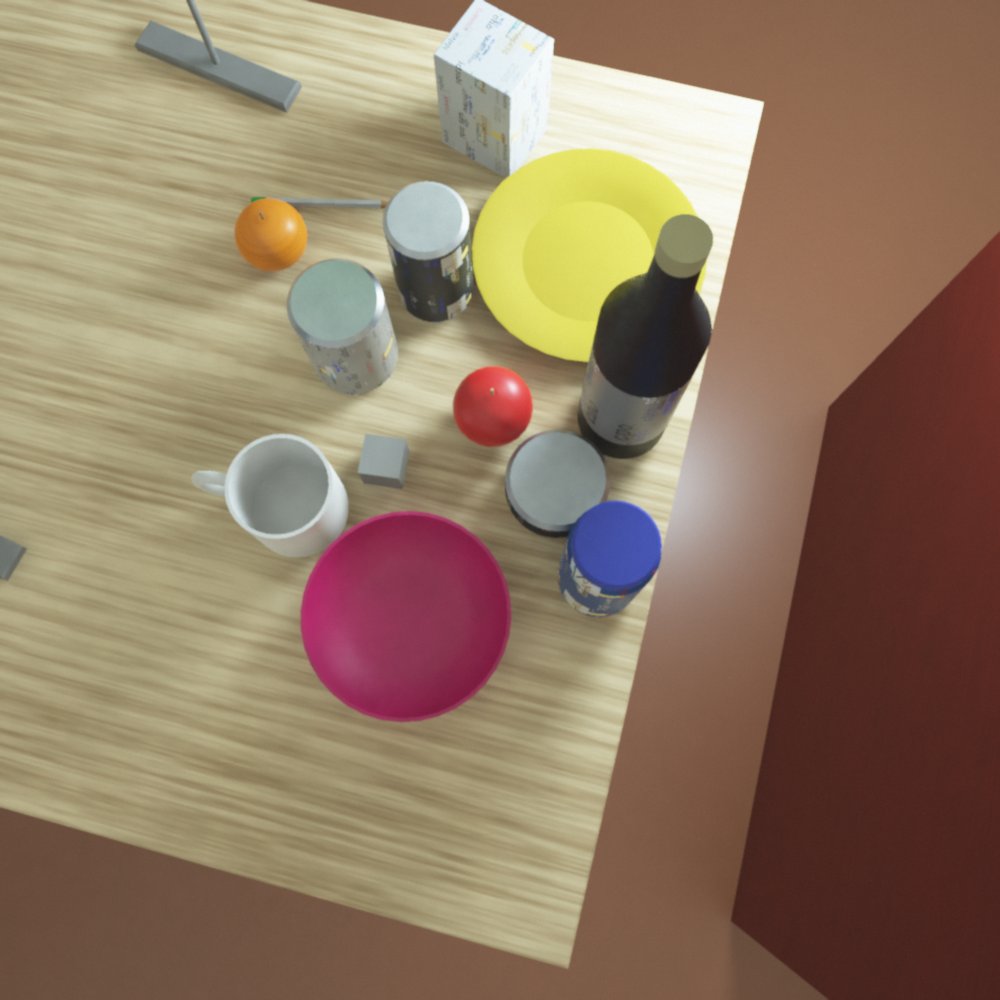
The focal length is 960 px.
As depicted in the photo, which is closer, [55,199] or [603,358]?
[603,358]

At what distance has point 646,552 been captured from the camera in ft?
2.124

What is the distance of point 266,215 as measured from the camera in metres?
0.807

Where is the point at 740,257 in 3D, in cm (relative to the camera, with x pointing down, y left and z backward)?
(-40.3, -39.9, -159.9)

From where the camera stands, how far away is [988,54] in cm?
169.1

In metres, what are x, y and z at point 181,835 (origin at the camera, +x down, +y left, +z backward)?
(0.258, 0.245, -0.742)

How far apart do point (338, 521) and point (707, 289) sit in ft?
1.249

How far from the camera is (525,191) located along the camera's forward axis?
859 millimetres

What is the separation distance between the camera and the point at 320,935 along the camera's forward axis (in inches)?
53.15

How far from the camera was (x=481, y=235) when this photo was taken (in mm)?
843

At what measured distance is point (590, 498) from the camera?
76.8 centimetres

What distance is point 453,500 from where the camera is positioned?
80.5 cm

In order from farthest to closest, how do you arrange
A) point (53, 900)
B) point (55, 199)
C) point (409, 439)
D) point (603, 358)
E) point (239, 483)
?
point (53, 900)
point (55, 199)
point (409, 439)
point (239, 483)
point (603, 358)

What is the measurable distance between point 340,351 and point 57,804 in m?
0.414

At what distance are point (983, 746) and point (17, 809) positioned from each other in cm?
76.0

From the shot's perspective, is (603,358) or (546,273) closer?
(603,358)

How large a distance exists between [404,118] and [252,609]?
1.542 ft

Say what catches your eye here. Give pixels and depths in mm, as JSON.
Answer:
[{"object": "bowl", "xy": [405, 616], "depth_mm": 777}]
